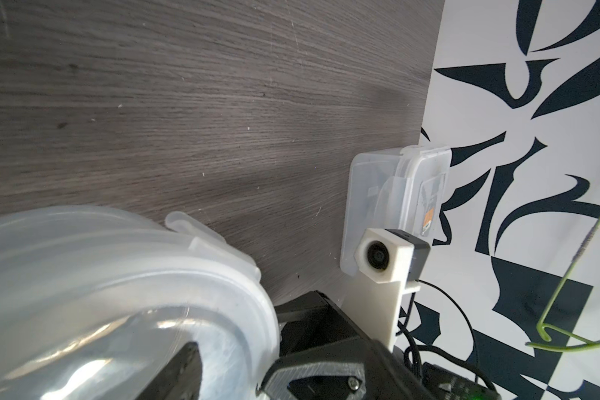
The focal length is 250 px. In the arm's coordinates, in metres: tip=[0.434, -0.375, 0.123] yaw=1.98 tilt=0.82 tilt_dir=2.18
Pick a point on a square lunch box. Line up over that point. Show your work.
Square lunch box: at (397, 200)
Where the gripper would land: (162, 261)
Error right in the image ≈ 0.220 m
Error up in the image ≈ 0.007 m
Image right, in the arm's axes = (cos(yaw), sin(yaw)) = (cos(1.98), sin(1.98)) = (-0.398, 0.917)
Image up, in the arm's axes = (-sin(yaw), cos(yaw)) = (-0.917, -0.398)
Move = error right × image right + error up × image up = 0.220 × (-0.398, 0.917) + 0.007 × (-0.917, -0.398) = (-0.094, 0.199) m
New position = tip + move = (0.434, -0.375) + (-0.094, 0.199) = (0.340, -0.176) m
Distance to move = √((-0.094)² + 0.199²) = 0.220 m
Already lined up (within 0.02 m)? 0.220 ≥ 0.02, so no
